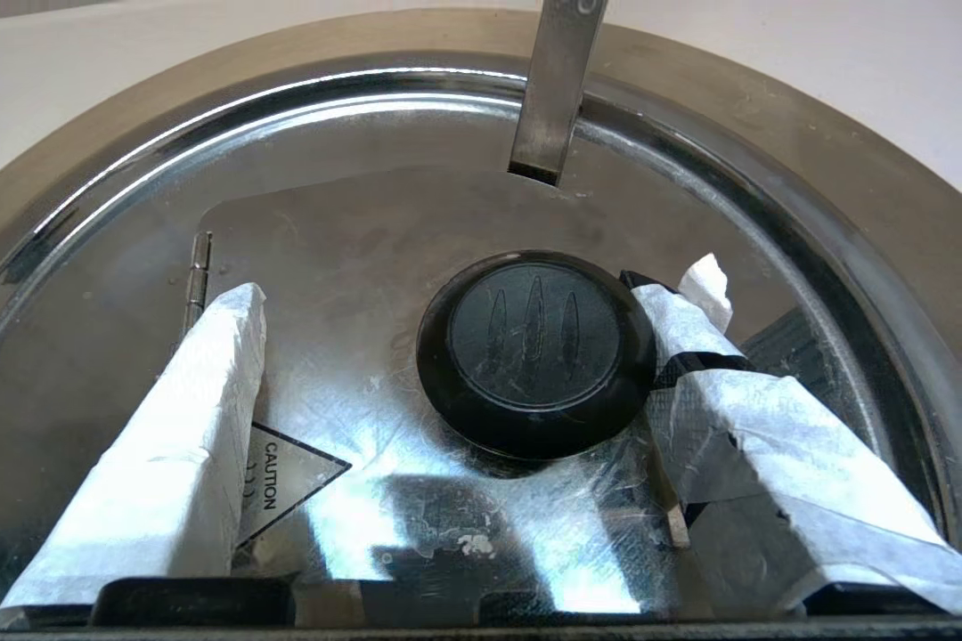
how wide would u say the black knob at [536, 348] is Looks like 4.0 cm.
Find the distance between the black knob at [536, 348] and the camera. I'd estimate 9.5 cm.
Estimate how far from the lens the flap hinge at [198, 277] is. About 14.8 cm.
